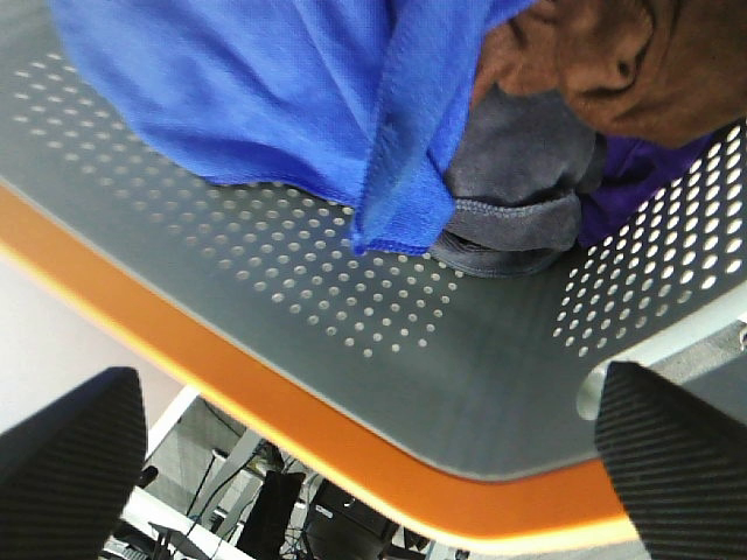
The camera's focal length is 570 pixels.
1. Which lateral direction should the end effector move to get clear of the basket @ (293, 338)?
Right.
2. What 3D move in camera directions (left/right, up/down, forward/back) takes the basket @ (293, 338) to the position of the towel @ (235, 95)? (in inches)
1 inch to the left, 5 inches up, 1 inch forward.
